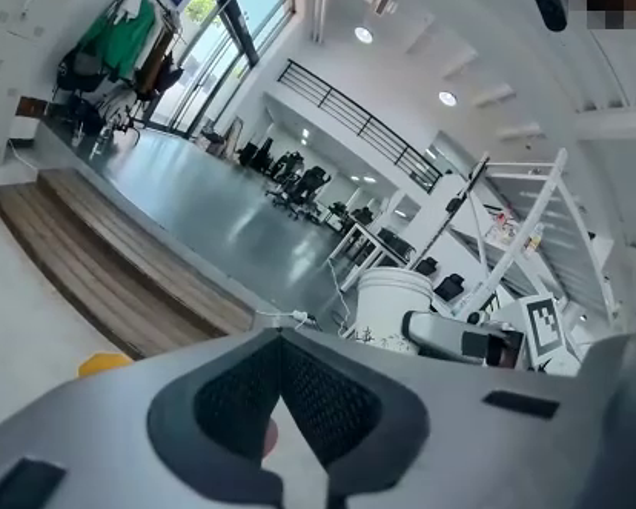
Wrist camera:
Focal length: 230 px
With point (105, 217) set to zero depth, point (389, 209) sits at 6.08 m.
With point (106, 137) set to zero depth, point (435, 189) sits at 5.72 m.
With point (88, 96) set to zero depth, point (317, 29) sits at 3.82 m.
Point (123, 205) has a depth from the camera of 1.28 m.
The Euclidean distance from point (105, 217) to point (123, 205) measures 0.22 m.
The Euclidean distance from point (317, 29) to point (435, 189) measures 6.21 m.
The direct distance between point (106, 137) and point (88, 96) works out to 0.81 m.
